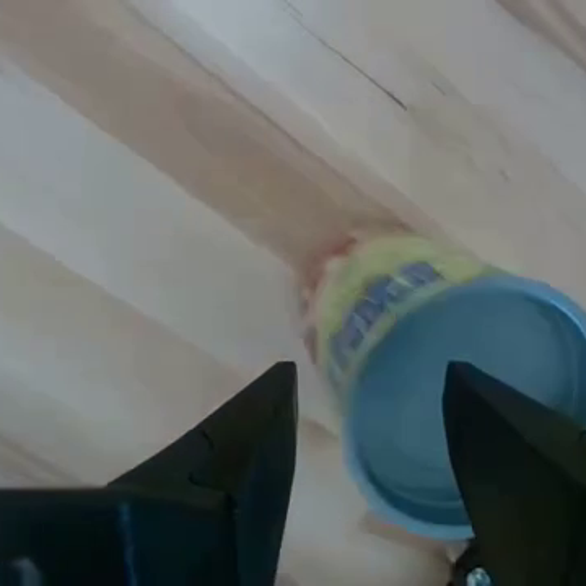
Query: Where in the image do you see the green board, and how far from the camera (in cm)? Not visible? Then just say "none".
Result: none
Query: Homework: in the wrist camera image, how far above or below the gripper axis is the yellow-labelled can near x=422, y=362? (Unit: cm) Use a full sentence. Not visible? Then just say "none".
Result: The TCP, moving up or down in the tool frame to center on the yellow-labelled can near x=422, y=362, needs to go 0.2 centimetres up.
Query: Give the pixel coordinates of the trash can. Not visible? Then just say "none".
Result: none
